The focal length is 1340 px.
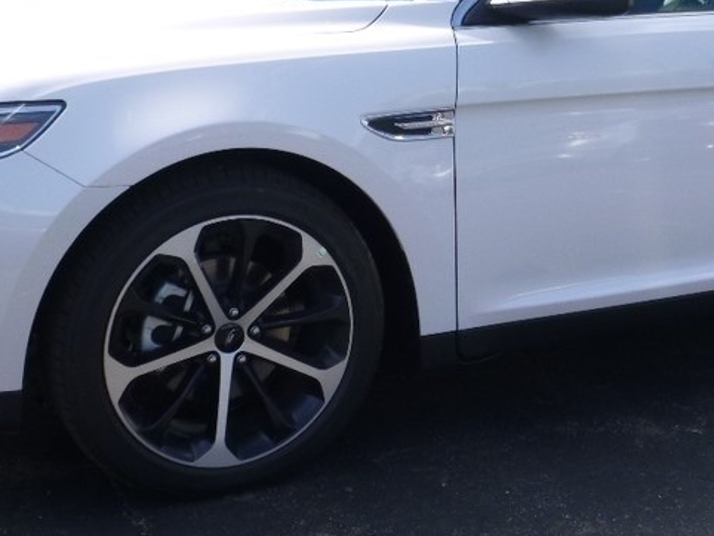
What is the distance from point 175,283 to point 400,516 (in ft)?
2.52

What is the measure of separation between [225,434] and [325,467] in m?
0.35

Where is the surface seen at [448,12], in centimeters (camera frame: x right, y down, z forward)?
(24, -66, 341)

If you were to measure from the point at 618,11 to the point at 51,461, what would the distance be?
1851 mm

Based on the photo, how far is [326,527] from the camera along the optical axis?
316 cm

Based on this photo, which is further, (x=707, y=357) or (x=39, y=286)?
(x=707, y=357)

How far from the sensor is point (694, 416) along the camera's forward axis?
3.96 metres

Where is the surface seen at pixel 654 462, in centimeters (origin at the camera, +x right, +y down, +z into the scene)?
(79, 52, 359)

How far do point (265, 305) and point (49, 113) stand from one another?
27.2 inches

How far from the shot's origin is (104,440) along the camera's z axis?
3082mm

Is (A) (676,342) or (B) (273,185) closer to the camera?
(B) (273,185)

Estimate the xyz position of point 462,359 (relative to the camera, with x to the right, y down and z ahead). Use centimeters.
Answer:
(28, 24, 352)

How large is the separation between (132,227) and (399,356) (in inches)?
35.1

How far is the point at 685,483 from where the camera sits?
3466 millimetres

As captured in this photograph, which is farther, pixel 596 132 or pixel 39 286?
pixel 596 132

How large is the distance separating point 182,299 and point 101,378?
0.85 ft

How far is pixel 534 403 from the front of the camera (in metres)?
4.03

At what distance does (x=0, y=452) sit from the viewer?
11.6 feet

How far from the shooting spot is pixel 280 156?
3.18 meters

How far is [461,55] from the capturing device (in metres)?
3.35

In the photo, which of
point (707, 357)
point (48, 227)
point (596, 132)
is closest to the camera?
point (48, 227)

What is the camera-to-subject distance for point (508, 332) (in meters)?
3.55

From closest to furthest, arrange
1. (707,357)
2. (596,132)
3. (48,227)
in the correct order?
(48,227) → (596,132) → (707,357)
